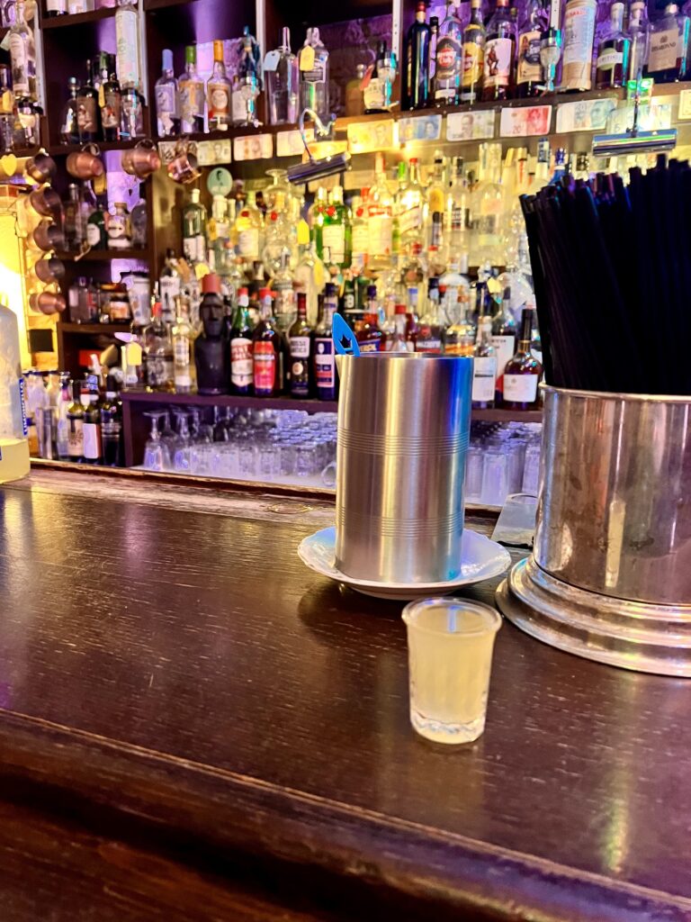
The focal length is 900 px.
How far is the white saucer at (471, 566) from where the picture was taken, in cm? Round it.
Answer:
62 cm from the camera.
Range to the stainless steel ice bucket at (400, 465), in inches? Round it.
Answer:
Estimated at 23 in.
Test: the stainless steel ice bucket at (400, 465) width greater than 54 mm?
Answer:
Yes.
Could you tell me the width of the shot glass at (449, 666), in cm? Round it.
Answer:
4 cm
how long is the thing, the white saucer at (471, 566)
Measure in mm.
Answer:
Estimated 140 mm.
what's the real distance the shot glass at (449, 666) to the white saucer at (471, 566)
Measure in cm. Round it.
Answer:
About 13 cm, straight-line.
